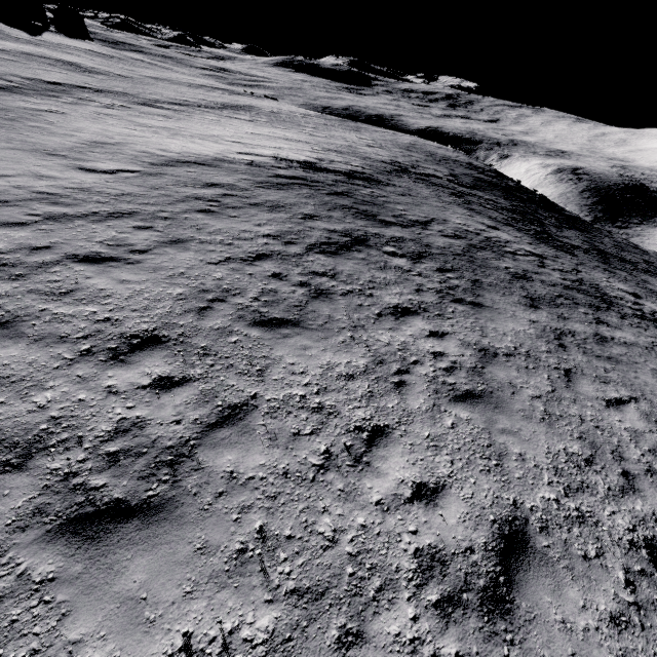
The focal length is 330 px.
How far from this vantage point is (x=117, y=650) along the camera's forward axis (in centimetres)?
281

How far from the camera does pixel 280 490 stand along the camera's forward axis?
162 inches

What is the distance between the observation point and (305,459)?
4.52 m

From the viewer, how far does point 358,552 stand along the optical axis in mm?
3754

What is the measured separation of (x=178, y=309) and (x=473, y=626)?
21.1ft

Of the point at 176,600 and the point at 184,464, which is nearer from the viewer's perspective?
the point at 176,600

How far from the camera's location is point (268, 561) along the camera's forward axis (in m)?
3.52

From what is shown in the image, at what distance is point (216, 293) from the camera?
7148 mm

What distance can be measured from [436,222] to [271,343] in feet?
41.7

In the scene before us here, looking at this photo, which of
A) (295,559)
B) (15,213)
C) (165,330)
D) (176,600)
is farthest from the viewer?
(15,213)

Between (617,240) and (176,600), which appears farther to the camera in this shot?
(617,240)

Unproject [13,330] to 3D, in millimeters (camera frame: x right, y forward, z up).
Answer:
(-5070, 5293, -25)

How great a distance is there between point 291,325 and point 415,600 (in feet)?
15.7

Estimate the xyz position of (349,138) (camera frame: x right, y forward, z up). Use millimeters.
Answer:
(1884, 29406, 17046)

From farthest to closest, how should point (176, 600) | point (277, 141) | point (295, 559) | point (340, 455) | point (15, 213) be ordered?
point (277, 141) → point (15, 213) → point (340, 455) → point (295, 559) → point (176, 600)

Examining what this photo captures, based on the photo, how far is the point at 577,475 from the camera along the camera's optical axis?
5.39 metres

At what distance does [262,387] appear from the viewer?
5383mm

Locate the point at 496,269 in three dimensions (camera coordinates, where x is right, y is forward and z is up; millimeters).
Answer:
(6522, 12766, 2294)

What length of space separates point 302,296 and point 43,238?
608 cm

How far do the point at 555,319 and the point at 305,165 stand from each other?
14401 millimetres

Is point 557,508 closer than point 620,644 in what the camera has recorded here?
No

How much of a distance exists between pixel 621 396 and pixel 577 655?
6328 mm

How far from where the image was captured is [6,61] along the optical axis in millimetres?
25562
